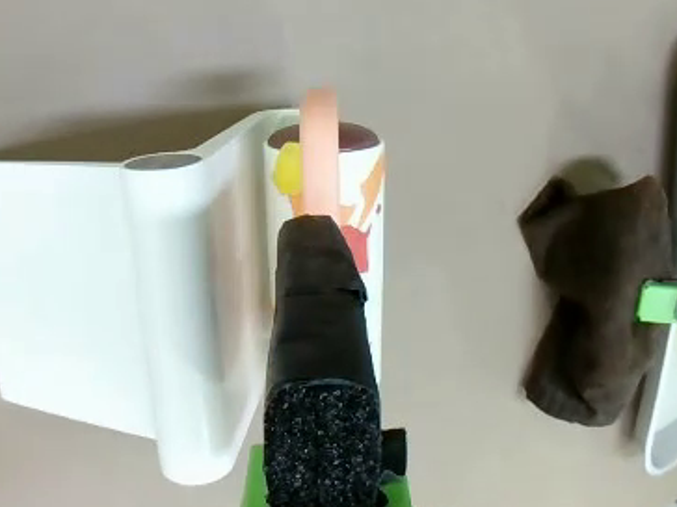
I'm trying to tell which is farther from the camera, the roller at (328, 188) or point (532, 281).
point (532, 281)

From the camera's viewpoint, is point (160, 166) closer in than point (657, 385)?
yes

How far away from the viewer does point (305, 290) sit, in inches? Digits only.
5.4

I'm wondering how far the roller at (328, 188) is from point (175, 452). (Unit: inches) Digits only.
3.9

